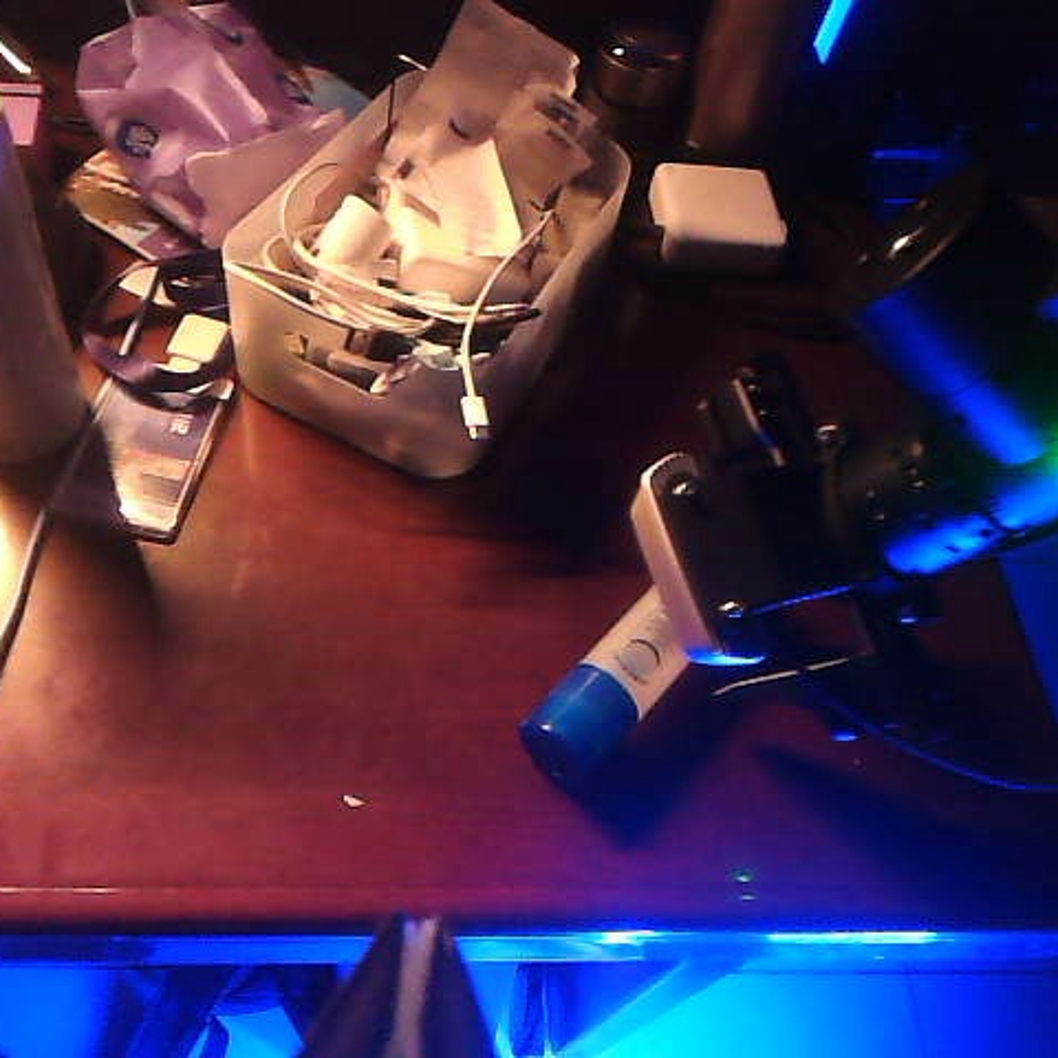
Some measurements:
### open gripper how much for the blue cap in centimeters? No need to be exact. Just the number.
4

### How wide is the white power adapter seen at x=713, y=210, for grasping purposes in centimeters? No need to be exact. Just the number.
9

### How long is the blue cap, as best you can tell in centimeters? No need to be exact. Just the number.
5

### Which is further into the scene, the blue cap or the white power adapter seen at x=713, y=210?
white power adapter

